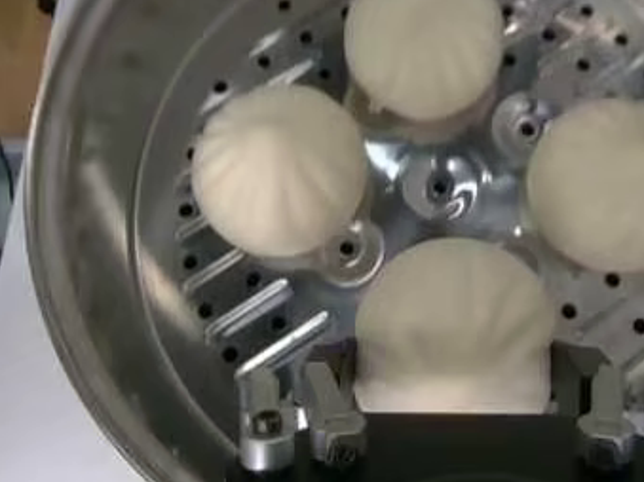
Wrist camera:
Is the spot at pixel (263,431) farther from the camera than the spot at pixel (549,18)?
no

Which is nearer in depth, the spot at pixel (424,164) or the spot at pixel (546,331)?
spot at pixel (546,331)

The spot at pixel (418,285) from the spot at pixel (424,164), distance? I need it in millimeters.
84

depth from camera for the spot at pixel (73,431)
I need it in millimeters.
441

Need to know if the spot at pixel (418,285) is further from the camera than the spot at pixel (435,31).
no

